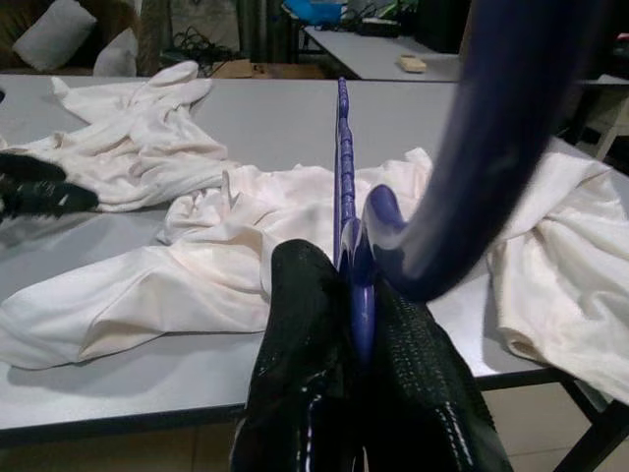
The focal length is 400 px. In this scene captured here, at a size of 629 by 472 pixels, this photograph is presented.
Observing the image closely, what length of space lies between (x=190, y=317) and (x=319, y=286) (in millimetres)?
193

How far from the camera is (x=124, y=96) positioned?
0.627 m

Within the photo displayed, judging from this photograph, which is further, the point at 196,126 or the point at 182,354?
the point at 196,126

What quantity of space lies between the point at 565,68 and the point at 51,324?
0.264 metres

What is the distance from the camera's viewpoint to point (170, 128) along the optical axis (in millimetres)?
499

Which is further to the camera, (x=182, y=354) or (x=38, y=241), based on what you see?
(x=38, y=241)

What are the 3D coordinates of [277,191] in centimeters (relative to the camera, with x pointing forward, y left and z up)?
(37.6, 3.3, 3.9)

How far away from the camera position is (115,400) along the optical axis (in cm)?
21.5

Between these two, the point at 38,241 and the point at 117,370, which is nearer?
the point at 117,370

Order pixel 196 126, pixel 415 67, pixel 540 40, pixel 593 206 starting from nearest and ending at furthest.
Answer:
1. pixel 540 40
2. pixel 593 206
3. pixel 196 126
4. pixel 415 67

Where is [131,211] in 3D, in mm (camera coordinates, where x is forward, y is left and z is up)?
(363, 166, 19)

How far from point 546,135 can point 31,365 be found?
0.263 m

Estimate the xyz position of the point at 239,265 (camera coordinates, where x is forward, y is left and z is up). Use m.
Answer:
(0.276, 0.051, -0.023)

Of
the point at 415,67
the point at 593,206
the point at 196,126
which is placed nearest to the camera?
the point at 593,206

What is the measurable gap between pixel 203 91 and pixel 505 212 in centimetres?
70.8

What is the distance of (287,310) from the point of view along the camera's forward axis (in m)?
0.068

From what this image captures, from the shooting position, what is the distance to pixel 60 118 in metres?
0.552

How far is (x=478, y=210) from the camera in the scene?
5.3 cm

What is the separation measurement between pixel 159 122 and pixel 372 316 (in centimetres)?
51.2

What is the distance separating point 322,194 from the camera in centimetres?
38.3

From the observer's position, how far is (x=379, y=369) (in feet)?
0.200

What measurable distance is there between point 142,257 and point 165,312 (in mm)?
46

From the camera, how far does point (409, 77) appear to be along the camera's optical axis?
0.898 meters
